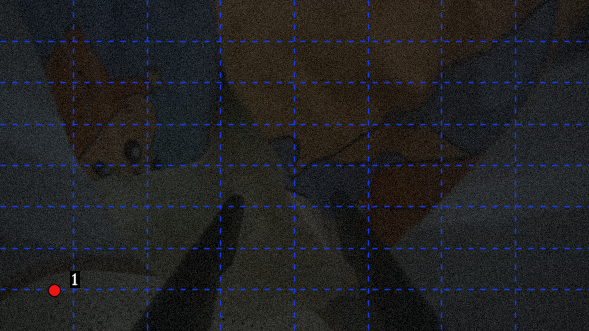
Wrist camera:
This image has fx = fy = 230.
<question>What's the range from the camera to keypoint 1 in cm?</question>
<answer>16.1 cm</answer>
